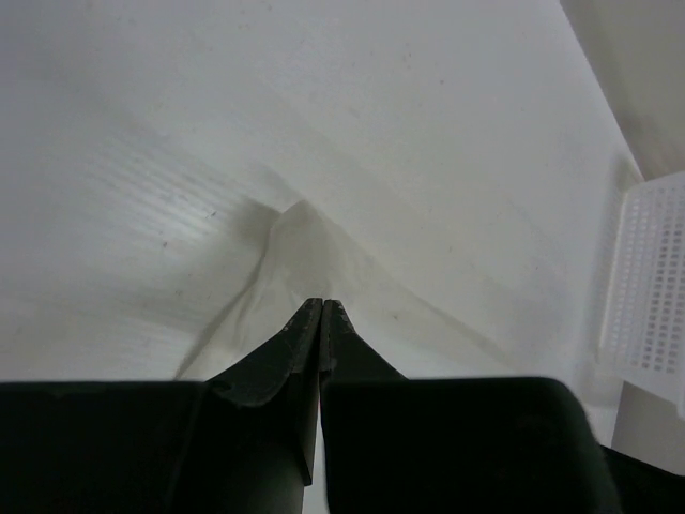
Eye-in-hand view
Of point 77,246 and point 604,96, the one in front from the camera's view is point 77,246.
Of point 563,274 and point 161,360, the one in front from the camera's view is point 161,360.
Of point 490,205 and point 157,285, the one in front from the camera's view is point 157,285.
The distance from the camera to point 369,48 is 10.6 inches.
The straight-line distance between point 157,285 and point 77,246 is 1.5 inches.
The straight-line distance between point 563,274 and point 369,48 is 14.6 inches.
